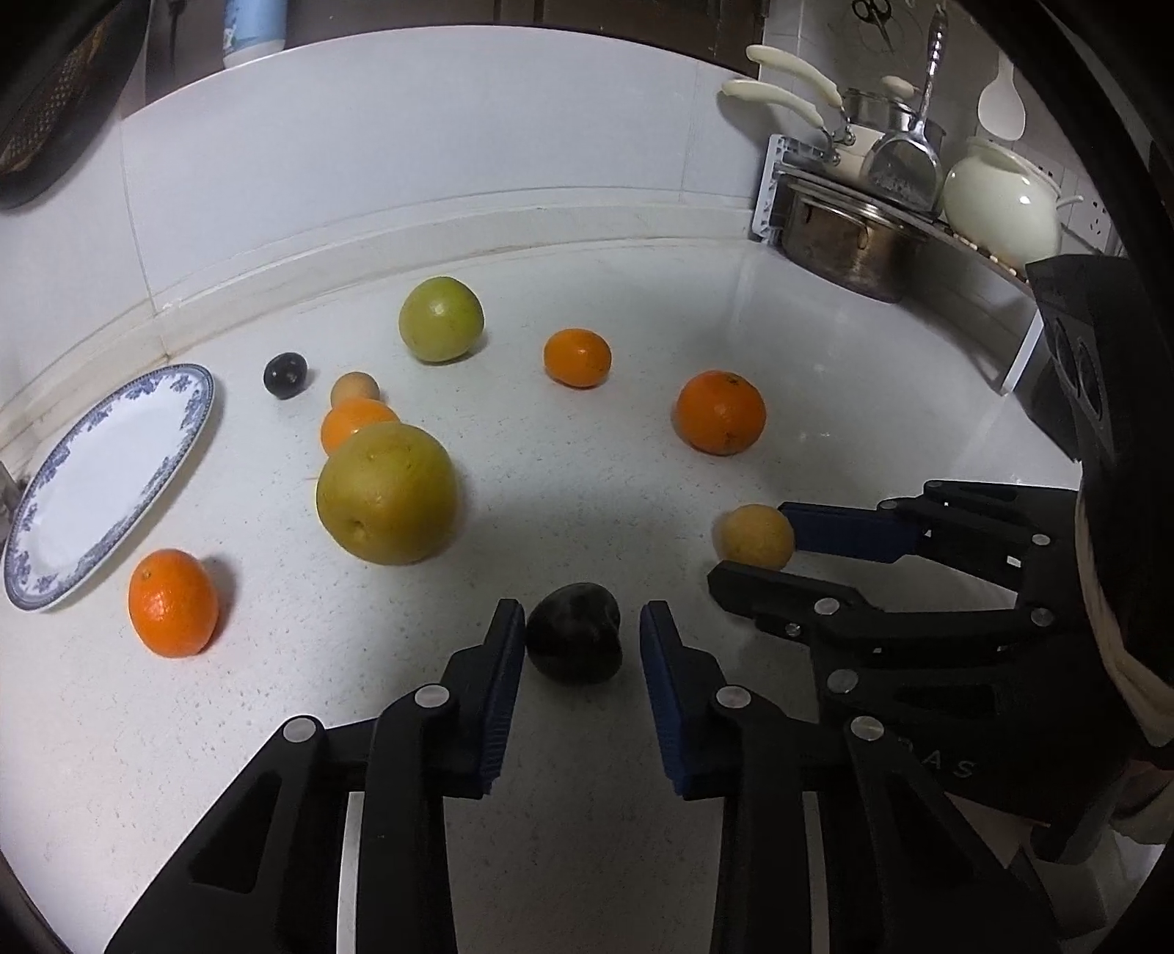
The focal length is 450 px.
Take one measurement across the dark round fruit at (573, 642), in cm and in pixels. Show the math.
Physical span: about 2.9 cm
Edge pixels: (571, 584), (575, 684)
Apparent span = sqrt((575 - 571)^2 + (684 - 584)^2) = 100 px
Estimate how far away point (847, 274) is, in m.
0.43
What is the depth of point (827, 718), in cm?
7.6
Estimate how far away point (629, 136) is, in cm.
37.5
